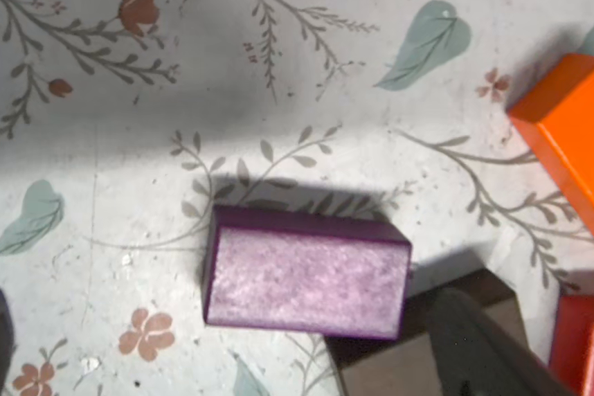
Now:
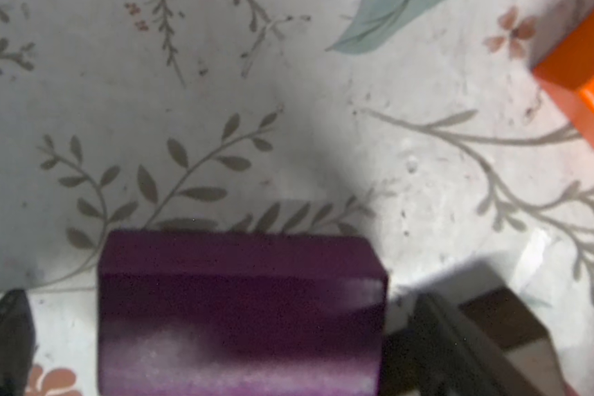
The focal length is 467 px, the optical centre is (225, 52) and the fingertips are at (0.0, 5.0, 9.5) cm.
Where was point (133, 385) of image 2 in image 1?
[231, 318]
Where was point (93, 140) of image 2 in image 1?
[210, 136]
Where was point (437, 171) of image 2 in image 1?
[441, 178]
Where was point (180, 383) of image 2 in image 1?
[264, 319]
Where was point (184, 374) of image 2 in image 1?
[268, 312]
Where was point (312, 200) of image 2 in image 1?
[356, 193]
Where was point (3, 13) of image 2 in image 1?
[160, 42]
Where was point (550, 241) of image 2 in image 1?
[516, 236]
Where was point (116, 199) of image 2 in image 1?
[220, 182]
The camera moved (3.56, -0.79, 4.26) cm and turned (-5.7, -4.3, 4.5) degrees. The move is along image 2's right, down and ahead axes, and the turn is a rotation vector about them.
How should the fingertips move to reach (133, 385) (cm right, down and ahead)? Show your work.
Same point in image 1: (231, 318)
Lens distortion: small
With the camera's turn undone = (231, 318) rotated by (5.7, 4.3, -4.5) degrees = (283, 258)
Disparity in x = 283 - 133 = 150 px
Pixels from centre = 283 - 225 = 58 px
Depth = (focal length * move right - pixels from centre * move ahead) / disparity = (467 * 3.56 - 58 * 4.26) / 150 = (1662.52 - 247.08) / 150 = 1415.44 / 150 = 9.4 cm
Right of the camera ~ -1.9 cm
Down from the camera ~ 6.3 cm
From the fingertips = (right, down, depth) - fingertips = (-1.9, 6.3, 9.4) - (0.0, 5.0, 9.5) = (-1.9, 1.3, -0.1) cm
Between the fingers? maybe
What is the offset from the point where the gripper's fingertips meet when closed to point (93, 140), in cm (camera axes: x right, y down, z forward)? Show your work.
Same point in image 1: (210, 136)
Lens distortion: small
With the camera's turn undone = (210, 136) rotated by (5.7, 4.3, -4.5) degrees = (250, 88)
Disparity in x = 250 - 93 = 157 px
Pixels from centre = 250 - 225 = 25 px
Depth = (focal length * move right - pixels from centre * move ahead) / disparity = (467 * 3.56 - 25 * 4.26) / 157 = (1662.52 - 106.5) / 157 = 1556.02 / 157 = 9.9 cm
Right of the camera ~ -2.8 cm
Down from the camera ~ 1.7 cm
From the fingertips = (right, down, depth) - fingertips = (-2.8, 1.7, 9.9) - (0.0, 5.0, 9.5) = (-2.8, -3.3, 0.4) cm
Between the fingers? no
